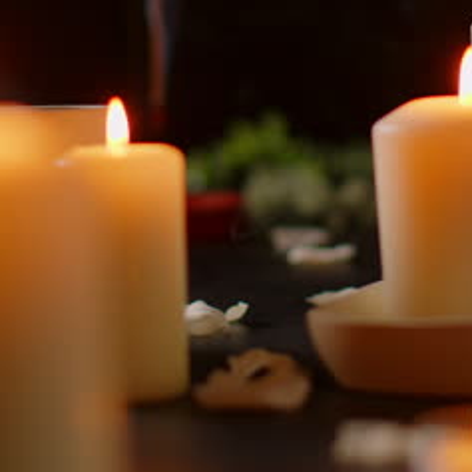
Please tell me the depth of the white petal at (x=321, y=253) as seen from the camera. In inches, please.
44 inches
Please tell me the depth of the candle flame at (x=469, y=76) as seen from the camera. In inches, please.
32 inches
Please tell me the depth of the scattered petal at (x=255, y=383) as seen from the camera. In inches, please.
30 inches
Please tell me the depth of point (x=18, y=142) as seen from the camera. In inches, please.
24 inches
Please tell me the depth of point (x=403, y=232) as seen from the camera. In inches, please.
31 inches
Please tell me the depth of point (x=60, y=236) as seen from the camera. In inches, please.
24 inches
